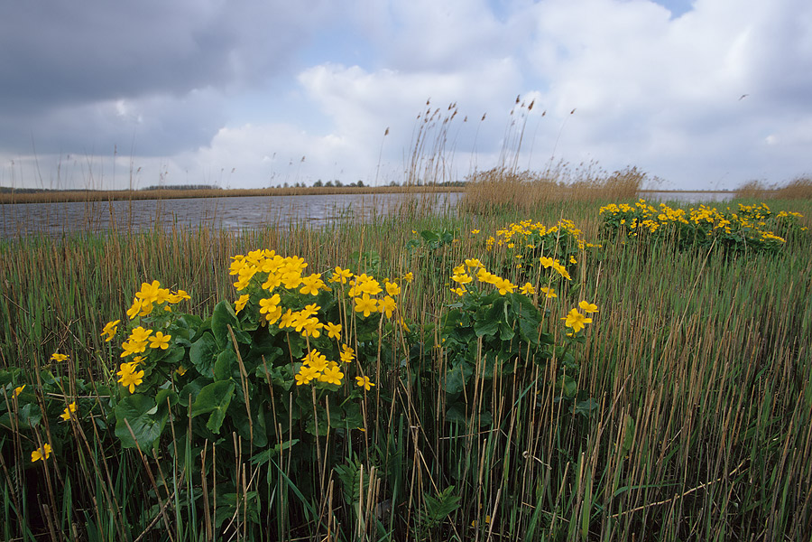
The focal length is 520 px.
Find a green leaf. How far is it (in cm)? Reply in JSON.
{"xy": [214, 403], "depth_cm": 106.3}
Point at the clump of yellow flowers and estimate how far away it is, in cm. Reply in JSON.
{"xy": [702, 223], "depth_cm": 343.4}
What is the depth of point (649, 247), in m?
3.16
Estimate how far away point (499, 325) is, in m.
1.24
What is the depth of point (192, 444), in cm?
113.7
